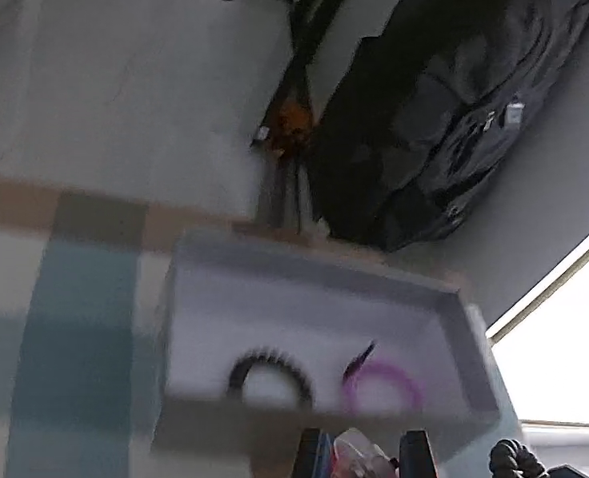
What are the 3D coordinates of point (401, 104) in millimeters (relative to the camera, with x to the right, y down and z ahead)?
(110, -147, 508)

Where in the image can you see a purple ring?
[380, 392]

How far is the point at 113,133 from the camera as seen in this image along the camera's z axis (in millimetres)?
1081

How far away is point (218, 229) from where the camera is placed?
0.353 metres

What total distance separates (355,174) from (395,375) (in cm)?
32.4

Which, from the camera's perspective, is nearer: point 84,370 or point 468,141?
point 84,370

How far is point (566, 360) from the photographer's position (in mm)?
602

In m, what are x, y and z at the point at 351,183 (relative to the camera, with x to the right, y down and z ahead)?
(0.067, -0.068, 0.591)

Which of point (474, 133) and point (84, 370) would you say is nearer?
point (84, 370)

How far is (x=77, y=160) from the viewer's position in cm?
97.5

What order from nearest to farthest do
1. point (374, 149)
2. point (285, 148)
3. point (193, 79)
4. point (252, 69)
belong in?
point (374, 149) < point (285, 148) < point (193, 79) < point (252, 69)

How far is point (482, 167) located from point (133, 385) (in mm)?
439

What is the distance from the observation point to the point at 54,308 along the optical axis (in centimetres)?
25.6

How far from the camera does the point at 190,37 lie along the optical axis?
1607 mm

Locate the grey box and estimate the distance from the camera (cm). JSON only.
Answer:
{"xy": [465, 341], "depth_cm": 28.6}

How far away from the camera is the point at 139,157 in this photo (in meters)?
1.055

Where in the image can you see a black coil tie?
(270, 377)

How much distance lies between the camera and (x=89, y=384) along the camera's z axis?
0.233m

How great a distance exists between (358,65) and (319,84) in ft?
2.366

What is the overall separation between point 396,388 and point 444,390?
3.1 centimetres
